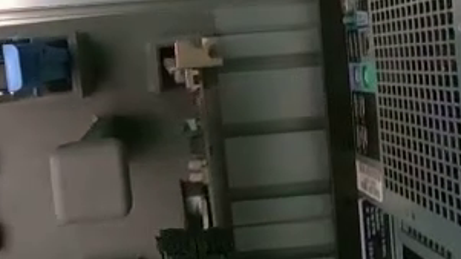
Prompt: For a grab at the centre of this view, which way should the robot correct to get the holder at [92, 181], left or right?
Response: left

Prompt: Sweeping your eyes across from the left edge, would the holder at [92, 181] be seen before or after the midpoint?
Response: before

